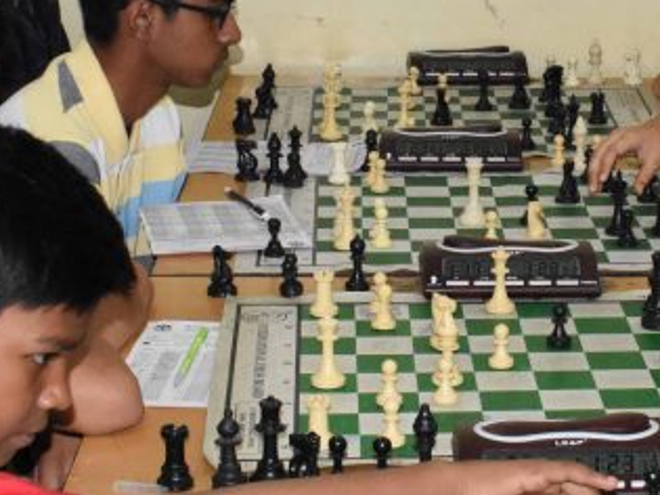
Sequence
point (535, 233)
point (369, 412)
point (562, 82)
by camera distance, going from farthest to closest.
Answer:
point (562, 82), point (535, 233), point (369, 412)

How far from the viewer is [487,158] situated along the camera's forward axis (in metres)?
4.18

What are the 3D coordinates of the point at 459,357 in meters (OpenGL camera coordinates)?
(0.21, -0.17, -3.00)

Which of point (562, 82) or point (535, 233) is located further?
point (562, 82)

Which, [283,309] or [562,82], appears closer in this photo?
[283,309]

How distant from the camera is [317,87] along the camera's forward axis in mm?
5168

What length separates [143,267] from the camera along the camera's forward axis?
349cm

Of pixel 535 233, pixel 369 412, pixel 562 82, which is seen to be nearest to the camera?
pixel 369 412

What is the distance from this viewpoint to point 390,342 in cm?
307

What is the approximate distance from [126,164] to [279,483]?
6.30ft

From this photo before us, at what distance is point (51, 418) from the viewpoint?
2.68 metres

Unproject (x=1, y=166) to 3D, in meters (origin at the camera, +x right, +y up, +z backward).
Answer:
(-0.37, 0.09, -2.23)

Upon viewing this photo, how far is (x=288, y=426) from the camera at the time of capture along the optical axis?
2693 millimetres

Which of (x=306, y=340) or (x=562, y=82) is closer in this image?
(x=306, y=340)

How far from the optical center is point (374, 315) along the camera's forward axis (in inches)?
124

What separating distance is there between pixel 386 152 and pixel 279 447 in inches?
65.1

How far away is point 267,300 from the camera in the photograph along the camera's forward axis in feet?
10.8

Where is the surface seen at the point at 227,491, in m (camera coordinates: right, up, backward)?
(-0.11, -0.26, -2.05)

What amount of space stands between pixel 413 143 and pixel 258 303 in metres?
1.03

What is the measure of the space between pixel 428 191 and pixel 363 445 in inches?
55.7

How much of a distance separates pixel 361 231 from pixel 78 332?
61.0 inches

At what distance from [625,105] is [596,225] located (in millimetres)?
1153

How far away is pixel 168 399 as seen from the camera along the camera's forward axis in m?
2.86
